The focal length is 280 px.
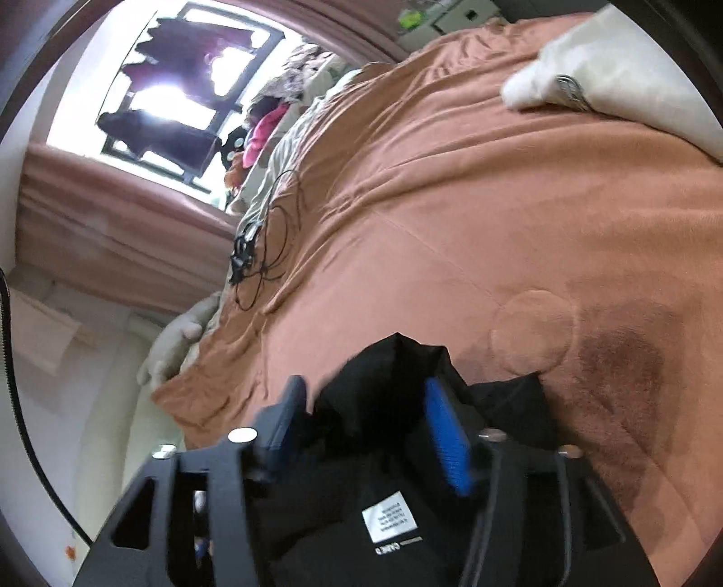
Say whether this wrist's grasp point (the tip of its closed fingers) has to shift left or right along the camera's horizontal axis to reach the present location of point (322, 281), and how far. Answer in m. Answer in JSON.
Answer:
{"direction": "left", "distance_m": 0.068}

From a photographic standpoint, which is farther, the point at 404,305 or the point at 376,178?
the point at 376,178

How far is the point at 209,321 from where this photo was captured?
1.15m

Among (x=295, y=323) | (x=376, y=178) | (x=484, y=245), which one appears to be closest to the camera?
(x=484, y=245)

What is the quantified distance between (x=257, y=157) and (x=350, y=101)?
3.392ft

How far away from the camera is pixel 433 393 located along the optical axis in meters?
0.11

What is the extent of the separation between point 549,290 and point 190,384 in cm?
114.8

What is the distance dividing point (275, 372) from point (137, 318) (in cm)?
167.0

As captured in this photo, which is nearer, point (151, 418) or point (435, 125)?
point (435, 125)

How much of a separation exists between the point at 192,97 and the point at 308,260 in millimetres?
1822

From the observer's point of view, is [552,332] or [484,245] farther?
[484,245]

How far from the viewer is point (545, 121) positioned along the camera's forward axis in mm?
159

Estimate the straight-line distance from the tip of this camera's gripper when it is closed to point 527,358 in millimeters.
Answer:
92

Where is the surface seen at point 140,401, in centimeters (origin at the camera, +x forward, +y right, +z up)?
(110.7, -123.6, -50.5)

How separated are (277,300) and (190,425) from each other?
2.465 ft

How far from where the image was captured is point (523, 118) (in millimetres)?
181

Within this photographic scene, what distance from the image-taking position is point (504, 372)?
0.482 feet

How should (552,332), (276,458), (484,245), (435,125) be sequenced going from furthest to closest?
(435,125), (484,245), (552,332), (276,458)

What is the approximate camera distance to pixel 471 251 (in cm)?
20.5

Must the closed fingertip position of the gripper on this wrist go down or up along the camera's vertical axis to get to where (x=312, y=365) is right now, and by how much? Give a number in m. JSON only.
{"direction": "down", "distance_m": 0.037}

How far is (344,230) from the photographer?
0.43 meters

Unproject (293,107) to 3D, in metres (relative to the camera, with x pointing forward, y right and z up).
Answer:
(1.156, -0.380, 1.061)

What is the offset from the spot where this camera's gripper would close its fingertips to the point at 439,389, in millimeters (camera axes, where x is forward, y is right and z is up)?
(-25, 28, 6)

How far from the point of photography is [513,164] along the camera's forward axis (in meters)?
0.19

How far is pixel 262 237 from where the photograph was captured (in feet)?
2.26

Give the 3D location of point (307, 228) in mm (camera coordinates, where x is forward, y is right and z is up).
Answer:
(596, -130, 180)

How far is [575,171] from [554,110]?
0.08 metres
